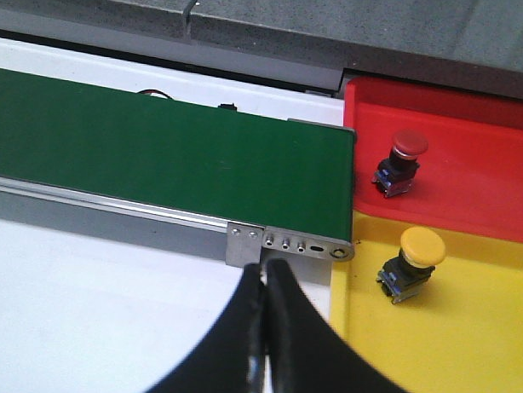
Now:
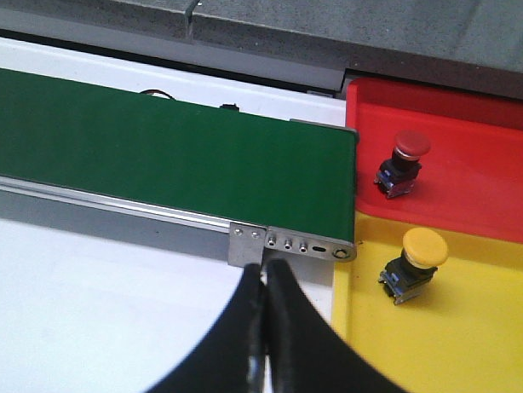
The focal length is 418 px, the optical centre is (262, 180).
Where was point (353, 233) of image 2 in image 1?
[350, 232]
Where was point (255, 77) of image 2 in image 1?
[253, 76]
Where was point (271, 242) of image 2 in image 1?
[268, 242]
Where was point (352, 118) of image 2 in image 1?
[350, 117]
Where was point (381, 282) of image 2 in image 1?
[379, 282]
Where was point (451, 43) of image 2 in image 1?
[449, 43]
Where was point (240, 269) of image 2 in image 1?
[239, 269]
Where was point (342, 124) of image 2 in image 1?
[340, 124]
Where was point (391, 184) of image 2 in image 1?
[389, 183]
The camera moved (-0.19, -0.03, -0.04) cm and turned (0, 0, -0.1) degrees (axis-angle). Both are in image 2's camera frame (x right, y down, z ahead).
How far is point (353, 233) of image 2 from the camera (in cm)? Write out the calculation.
Match in image 1: (350, 232)
Lens distortion: small
With the camera's turn undone = (350, 232) rotated by (0, 0, 0.1) degrees = (350, 232)
Shift in x = 350 − 353 = -3 px, too small to triangulate
Depth ≈ 37.2 cm
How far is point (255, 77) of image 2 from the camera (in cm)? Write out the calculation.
Match in image 1: (253, 76)
Lens distortion: small
With the camera's turn undone = (253, 76) rotated by (0, 0, 0.1) degrees = (253, 76)
Shift in x = 253 − 255 = -2 px, too small to triangulate
Depth ≈ 62.9 cm
